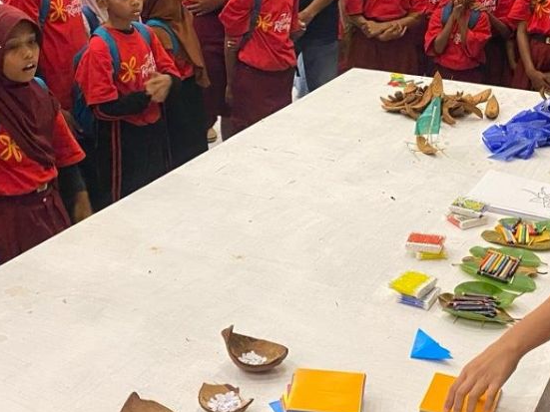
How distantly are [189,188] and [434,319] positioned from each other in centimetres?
85

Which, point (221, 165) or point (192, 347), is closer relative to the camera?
point (192, 347)

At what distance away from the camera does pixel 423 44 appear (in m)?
3.89

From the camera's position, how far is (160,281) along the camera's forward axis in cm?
179

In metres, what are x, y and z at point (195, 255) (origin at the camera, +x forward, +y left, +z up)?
(1.90, 0.18, -0.11)

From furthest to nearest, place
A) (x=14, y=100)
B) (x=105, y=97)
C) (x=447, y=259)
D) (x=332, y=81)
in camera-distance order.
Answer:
(x=332, y=81) → (x=105, y=97) → (x=14, y=100) → (x=447, y=259)

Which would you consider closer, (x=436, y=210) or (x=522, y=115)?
(x=436, y=210)

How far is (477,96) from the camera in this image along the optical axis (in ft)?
9.43

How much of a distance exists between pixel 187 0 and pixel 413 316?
2185 millimetres

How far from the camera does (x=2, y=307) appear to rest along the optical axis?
171 centimetres

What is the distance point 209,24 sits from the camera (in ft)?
11.8

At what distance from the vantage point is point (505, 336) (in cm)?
134

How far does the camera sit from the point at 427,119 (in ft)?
8.73

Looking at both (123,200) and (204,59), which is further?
(204,59)

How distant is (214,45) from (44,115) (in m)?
1.41

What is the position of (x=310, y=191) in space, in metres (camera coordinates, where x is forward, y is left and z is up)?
(2.21, -0.10, 0.04)

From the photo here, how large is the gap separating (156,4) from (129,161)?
0.61 metres

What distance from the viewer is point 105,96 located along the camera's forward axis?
270 centimetres

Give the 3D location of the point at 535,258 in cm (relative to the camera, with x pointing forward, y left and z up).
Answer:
(184, -59, -12)

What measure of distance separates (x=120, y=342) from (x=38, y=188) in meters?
0.92

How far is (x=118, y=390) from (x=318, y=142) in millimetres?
1288

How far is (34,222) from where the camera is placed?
2.39 meters

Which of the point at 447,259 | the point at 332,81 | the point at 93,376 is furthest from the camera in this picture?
the point at 332,81
